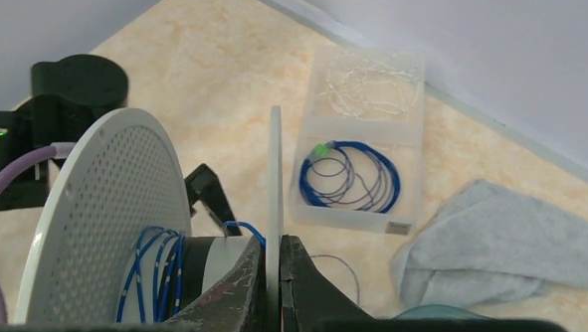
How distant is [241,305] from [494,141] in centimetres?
65.1

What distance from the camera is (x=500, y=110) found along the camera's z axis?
671 mm

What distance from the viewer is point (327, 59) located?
0.74 m

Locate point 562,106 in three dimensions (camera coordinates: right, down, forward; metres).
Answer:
(0.371, -0.081, 0.596)

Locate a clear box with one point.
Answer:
[360,140]

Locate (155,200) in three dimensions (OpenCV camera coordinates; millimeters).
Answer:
(-63, 16, 195)

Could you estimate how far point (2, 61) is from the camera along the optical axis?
76.1cm

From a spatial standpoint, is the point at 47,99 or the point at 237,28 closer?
the point at 47,99

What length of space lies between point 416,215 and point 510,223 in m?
0.12

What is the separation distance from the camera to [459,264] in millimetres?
522

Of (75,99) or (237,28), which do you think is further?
(237,28)

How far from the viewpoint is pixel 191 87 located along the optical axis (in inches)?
29.74

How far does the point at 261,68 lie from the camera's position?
2.513 ft

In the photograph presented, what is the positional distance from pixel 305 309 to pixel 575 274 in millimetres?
556

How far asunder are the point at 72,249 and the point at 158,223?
0.07 metres

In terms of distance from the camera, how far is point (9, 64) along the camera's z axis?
77.4 cm

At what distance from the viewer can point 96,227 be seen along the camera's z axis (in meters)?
0.14

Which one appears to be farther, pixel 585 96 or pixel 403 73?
pixel 403 73
